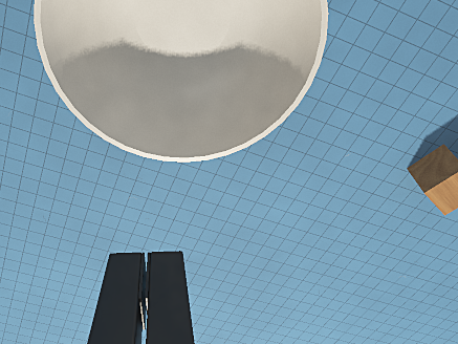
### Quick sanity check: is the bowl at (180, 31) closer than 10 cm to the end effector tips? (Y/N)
N

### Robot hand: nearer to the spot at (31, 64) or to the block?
The answer is the spot at (31, 64).

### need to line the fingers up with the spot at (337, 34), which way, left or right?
Looks like right.

